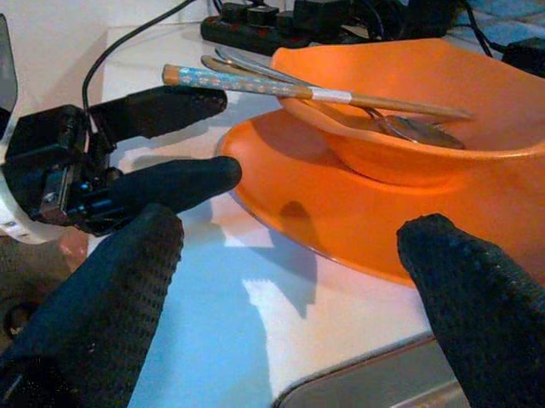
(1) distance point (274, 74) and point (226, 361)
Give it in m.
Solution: ~0.160 meters
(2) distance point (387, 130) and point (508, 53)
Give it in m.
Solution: ~0.303 meters
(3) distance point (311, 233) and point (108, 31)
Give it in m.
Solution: ~0.555 meters
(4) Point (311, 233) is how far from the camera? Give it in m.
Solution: ~0.187 meters
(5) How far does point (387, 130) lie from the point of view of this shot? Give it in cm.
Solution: ~23.3 centimeters
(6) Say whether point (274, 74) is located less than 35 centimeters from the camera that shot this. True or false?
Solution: true
